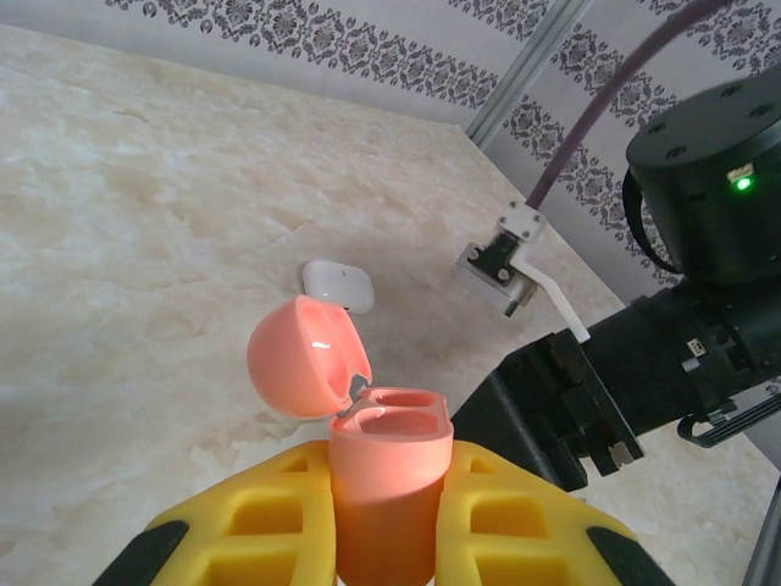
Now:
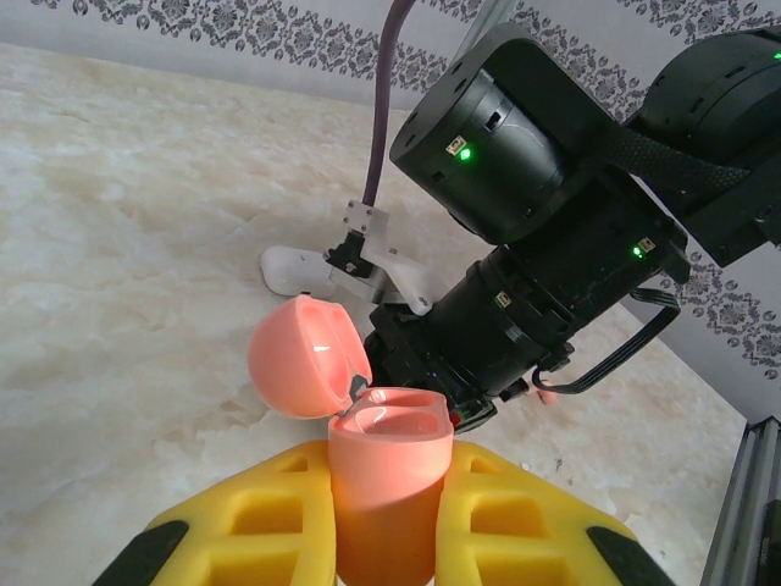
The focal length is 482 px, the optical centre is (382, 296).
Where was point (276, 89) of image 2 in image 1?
[327, 97]
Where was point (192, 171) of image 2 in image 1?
[242, 176]
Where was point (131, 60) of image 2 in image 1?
[191, 61]
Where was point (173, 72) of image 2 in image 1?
[230, 75]
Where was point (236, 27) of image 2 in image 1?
[294, 35]
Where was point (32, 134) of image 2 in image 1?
[96, 132]
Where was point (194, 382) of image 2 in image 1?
[232, 391]
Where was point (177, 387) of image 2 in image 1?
[216, 395]
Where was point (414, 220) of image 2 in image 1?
[453, 238]
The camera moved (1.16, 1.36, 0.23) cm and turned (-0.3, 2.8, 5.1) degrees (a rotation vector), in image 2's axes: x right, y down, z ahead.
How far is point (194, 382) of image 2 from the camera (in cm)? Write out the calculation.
Same point in image 1: (232, 391)
Lens distortion: small
Corrected for the turn = (232, 391) rotated by (0.3, -2.8, -5.1) degrees = (215, 404)
Parallax in y = 404 − 382 = 22 px
Pixels from centre = 404 − 296 = 108 px
Depth = (focal length × move down − pixels from centre × move ahead) ÷ parallax = (482 × 1.36 − 108 × 0.23) ÷ 22 = (655.52 − 24.84) ÷ 22 = 630.68 ÷ 22 = 28.7 cm
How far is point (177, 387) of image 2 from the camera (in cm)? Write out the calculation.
Same point in image 1: (216, 395)
Lens distortion: small
Corrected for the turn = (216, 395) rotated by (0.3, -2.8, -5.1) degrees = (199, 410)
Parallax in y = 410 − 387 = 23 px
Pixels from centre = 410 − 296 = 114 px
Depth = (focal length × move down − pixels from centre × move ahead) ÷ parallax = (482 × 1.36 − 114 × 0.23) ÷ 23 = (655.52 − 26.22) ÷ 23 = 629.3 ÷ 23 = 27.4 cm
